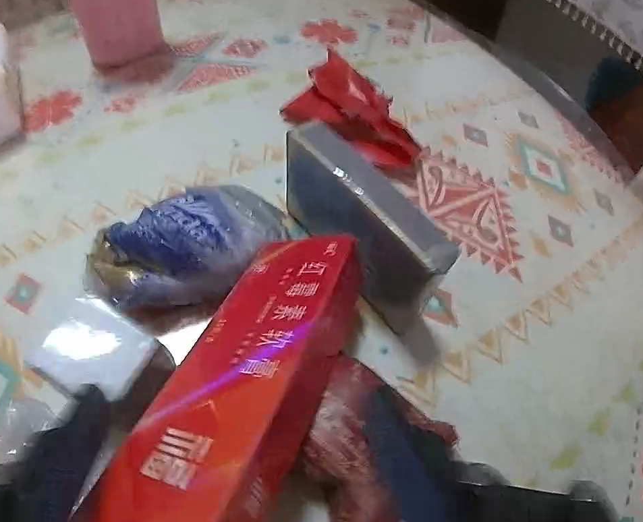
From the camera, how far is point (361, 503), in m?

0.116 m.

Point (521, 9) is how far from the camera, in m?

1.347 m.

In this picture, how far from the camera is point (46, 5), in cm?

51.4 cm.

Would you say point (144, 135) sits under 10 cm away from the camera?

No.

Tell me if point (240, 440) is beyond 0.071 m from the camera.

Yes.

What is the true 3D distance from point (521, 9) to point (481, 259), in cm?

172.4 cm.

